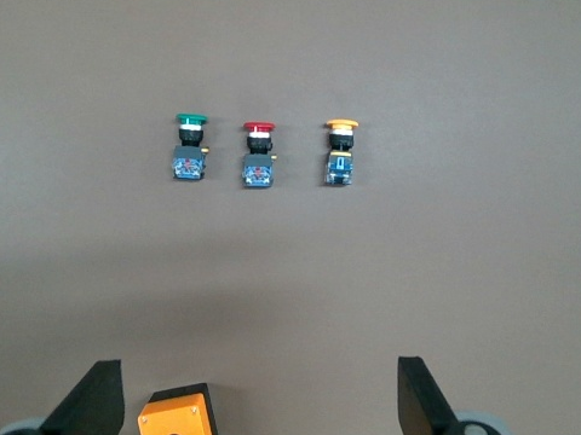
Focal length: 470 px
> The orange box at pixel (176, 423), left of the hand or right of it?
Left
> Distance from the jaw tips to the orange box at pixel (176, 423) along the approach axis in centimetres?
35.1 centimeters
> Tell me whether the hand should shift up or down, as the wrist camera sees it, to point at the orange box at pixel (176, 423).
Down
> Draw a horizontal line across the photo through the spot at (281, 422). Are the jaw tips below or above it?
Above
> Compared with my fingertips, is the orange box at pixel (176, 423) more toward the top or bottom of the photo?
Bottom
